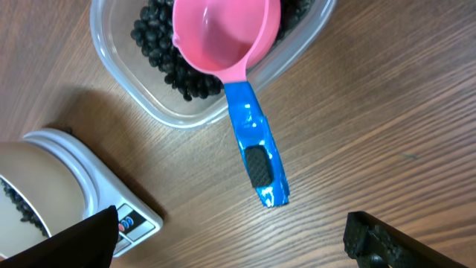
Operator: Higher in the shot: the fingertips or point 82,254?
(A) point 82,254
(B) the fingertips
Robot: B
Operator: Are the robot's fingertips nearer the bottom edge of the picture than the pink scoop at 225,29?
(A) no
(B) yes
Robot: B
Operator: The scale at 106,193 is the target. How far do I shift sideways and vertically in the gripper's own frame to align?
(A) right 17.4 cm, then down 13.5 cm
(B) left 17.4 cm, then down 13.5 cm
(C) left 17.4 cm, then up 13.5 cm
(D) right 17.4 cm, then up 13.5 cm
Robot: B
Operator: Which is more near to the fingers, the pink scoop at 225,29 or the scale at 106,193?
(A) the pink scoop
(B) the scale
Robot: A
